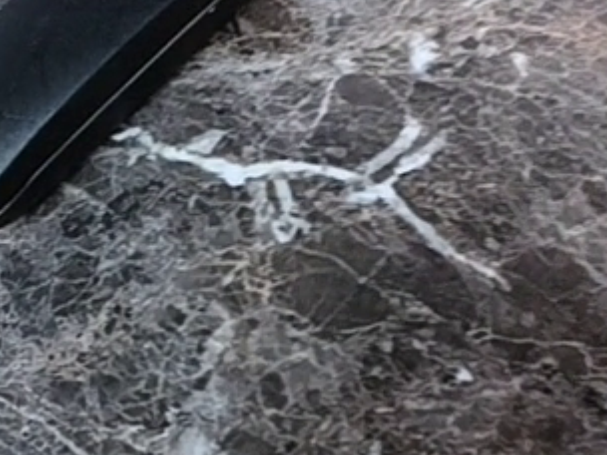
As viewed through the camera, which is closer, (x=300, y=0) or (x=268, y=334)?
(x=268, y=334)

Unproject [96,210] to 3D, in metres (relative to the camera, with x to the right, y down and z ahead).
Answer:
(-0.069, -0.006, 0.224)

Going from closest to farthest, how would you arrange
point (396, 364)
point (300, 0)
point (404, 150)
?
point (396, 364), point (404, 150), point (300, 0)

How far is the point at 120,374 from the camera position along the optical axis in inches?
7.86

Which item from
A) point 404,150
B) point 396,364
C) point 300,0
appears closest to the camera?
point 396,364

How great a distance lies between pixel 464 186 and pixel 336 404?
7.0cm

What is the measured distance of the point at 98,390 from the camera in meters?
0.200

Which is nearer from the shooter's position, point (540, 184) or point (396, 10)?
point (540, 184)

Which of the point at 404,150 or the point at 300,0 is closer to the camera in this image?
the point at 404,150

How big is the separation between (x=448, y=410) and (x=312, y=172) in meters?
0.080

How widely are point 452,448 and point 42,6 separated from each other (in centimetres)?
18.9

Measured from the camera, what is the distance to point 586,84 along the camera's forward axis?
192 millimetres

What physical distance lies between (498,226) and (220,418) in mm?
94

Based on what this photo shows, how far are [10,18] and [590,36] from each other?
0.191 meters

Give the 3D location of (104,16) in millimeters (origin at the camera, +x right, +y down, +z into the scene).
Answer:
(-62, -69, 208)

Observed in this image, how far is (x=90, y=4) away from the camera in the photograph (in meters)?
0.210

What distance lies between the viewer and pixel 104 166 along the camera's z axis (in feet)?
0.751

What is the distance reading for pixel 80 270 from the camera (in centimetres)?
21.7

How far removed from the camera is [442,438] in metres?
0.168

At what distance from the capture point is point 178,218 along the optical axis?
0.213m

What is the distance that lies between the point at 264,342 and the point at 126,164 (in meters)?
0.081

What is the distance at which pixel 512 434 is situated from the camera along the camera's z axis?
164 mm

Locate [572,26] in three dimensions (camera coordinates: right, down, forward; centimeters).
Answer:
(8.5, -6.4, 20.0)
